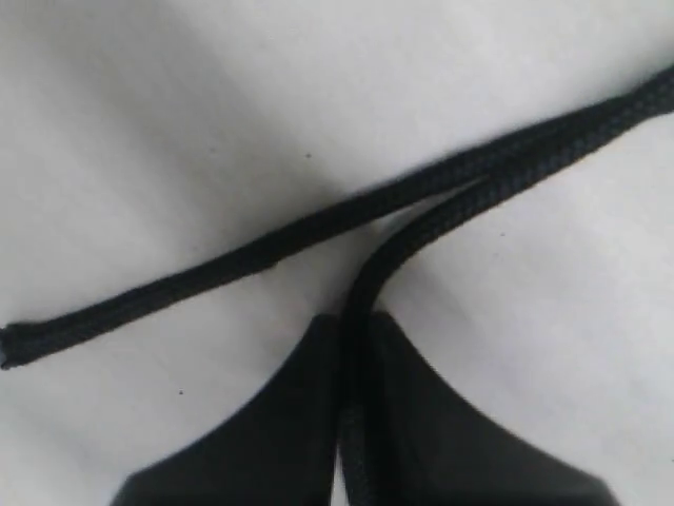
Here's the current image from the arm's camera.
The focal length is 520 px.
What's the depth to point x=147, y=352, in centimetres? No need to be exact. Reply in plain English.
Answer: The distance from the camera to point x=147, y=352 is 12 cm.
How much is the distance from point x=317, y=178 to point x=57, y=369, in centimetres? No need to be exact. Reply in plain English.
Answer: The estimated distance from point x=57, y=369 to point x=317, y=178 is 7 cm.
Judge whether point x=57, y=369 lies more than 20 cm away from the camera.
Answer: no
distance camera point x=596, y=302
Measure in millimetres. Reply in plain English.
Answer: In this image, the depth of point x=596, y=302 is roughly 122 mm.
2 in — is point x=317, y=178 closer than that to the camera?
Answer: no
